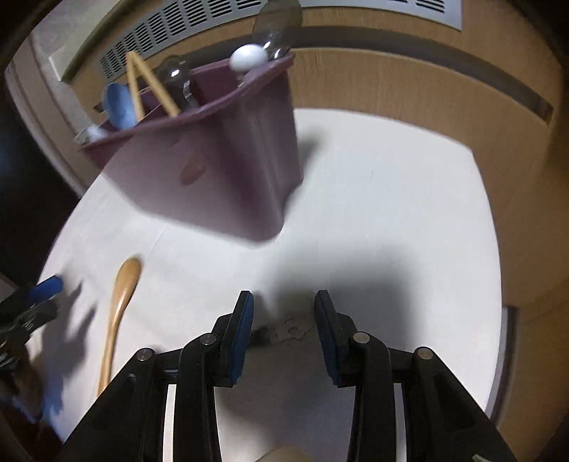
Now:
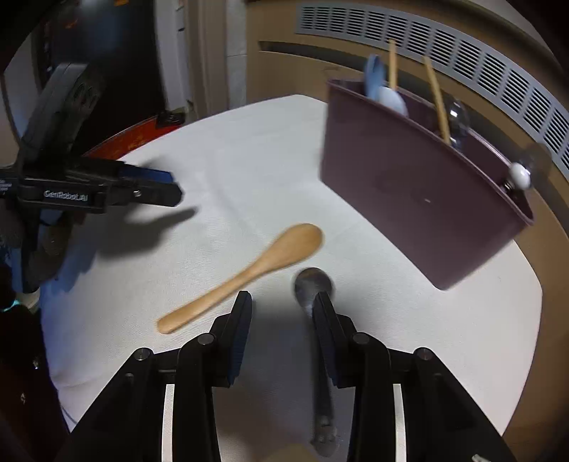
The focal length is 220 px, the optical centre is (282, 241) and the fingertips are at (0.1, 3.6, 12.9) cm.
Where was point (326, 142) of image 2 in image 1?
[118, 185]
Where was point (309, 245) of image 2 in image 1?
[131, 274]
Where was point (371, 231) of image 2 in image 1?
[176, 227]
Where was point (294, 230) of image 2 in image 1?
[120, 272]
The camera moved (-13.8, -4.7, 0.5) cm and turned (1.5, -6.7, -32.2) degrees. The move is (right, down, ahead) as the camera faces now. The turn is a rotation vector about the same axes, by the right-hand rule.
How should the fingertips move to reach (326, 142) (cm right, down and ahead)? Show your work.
Same point in image 1: (118, 185)
Lens distortion: too large to triangulate
Depth ≈ 18.4 cm
Right of the camera ≈ 4.0 cm
Down from the camera ≈ -9.0 cm
From the fingertips = (right, down, depth) − fingertips = (4.0, -9.0, 18.4) − (0.1, 3.6, 12.9) = (3.9, -12.6, 5.5) cm
Between the fingers? no
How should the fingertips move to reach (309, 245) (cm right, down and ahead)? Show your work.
Same point in image 1: (131, 274)
Lens distortion: too large to triangulate
Depth ≈ 17.2 cm
Right of the camera = (x − centre x) × depth / focal length = (309 − 282) × 17.2 / 220 = 2.1 cm
Down from the camera = (y − centre y) × depth / focal length = (245 − 241) × 17.2 / 220 = 0.3 cm
From the fingertips = (right, down, depth) − fingertips = (2.1, 0.3, 17.2) − (0.1, 3.6, 12.9) = (2.0, -3.3, 4.3) cm
Between the fingers? no
